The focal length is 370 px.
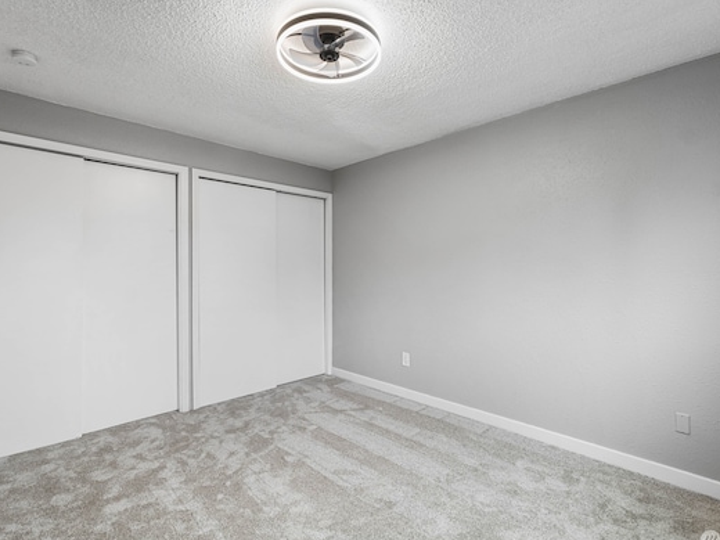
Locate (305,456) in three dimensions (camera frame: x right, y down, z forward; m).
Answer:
(-0.37, 1.27, 2.55)

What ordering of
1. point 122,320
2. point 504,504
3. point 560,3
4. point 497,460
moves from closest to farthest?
point 560,3 → point 504,504 → point 497,460 → point 122,320

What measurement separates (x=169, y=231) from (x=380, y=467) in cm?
260

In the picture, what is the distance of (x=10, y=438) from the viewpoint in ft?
8.34

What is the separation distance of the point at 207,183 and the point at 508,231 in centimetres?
272

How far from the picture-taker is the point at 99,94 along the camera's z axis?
8.48 feet

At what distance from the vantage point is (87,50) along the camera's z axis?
2068 millimetres

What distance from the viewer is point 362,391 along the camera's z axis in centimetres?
390

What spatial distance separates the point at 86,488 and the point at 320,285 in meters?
2.79

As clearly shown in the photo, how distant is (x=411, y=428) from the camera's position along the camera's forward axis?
9.80 ft

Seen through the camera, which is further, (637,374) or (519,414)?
(519,414)

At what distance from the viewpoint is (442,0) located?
1.68 metres

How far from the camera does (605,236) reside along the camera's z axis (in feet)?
8.16

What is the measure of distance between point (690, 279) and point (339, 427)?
2.54m

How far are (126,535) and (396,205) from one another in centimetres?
316

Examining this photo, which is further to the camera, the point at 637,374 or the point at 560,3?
the point at 637,374

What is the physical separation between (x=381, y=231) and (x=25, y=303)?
116 inches

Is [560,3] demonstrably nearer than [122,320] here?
Yes

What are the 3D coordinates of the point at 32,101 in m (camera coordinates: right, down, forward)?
(-2.29, -1.18, 2.63)

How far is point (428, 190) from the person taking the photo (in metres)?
3.52

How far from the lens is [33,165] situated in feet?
8.65

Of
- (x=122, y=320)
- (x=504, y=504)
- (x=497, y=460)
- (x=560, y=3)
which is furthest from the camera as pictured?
(x=122, y=320)

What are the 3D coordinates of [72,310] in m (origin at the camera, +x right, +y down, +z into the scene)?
(-2.13, 0.31, 2.79)
